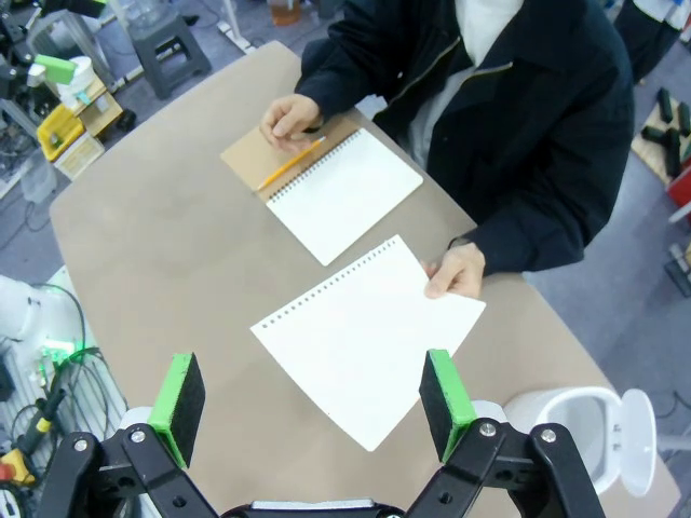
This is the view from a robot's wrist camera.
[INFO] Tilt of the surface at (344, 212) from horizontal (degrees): 0 degrees
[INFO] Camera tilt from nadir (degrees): 19 degrees
